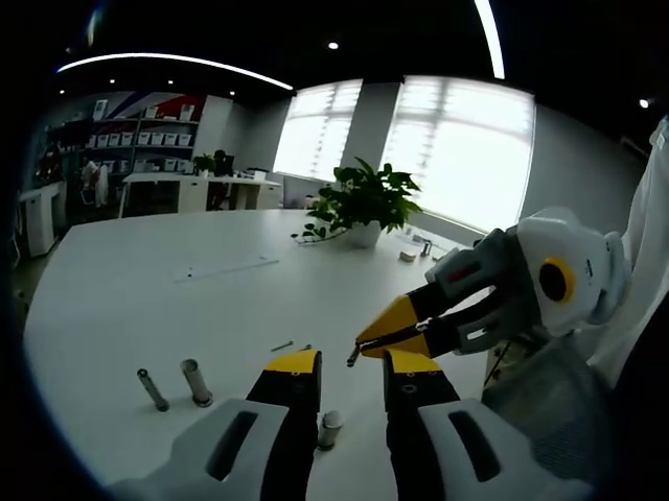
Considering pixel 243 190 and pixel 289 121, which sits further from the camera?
pixel 289 121

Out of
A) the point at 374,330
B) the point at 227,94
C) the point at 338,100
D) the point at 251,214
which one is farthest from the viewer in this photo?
the point at 227,94

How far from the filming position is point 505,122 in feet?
5.442

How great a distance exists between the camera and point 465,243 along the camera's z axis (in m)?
2.125

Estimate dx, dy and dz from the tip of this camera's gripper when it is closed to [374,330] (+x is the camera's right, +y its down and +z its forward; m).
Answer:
(0.014, -0.008, 0.027)

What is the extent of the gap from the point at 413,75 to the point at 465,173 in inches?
61.37

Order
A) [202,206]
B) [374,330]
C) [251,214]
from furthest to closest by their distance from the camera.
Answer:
[202,206] → [251,214] → [374,330]

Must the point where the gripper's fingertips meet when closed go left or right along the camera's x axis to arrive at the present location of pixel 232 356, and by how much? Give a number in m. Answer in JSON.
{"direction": "left", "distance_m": 0.166}

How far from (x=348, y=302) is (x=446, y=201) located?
2.176 metres

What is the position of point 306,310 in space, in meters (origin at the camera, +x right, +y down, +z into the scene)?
(-0.082, 0.108, 0.415)

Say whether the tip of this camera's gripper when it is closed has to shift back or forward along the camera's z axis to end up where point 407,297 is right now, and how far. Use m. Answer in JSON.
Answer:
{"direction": "forward", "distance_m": 0.024}

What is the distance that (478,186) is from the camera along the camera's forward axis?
6.582 ft

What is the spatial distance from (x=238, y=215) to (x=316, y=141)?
2881mm

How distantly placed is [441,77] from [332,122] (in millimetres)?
1808

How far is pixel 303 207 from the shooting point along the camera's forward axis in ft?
5.652

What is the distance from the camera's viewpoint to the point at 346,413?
0.220 metres

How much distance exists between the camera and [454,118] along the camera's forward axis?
78.69 inches

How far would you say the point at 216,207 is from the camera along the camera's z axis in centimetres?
314.2

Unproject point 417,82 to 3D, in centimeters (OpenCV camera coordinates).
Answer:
(89.3, -224.8, 213.9)

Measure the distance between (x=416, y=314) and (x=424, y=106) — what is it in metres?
2.893

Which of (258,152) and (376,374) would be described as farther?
(258,152)

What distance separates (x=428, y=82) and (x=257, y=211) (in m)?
2.656

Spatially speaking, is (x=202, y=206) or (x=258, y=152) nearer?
(x=202, y=206)

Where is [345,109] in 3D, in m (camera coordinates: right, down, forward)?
(-0.056, -2.253, 2.879)

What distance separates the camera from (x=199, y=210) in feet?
7.461

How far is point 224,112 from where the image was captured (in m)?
3.877

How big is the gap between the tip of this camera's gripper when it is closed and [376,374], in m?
0.222
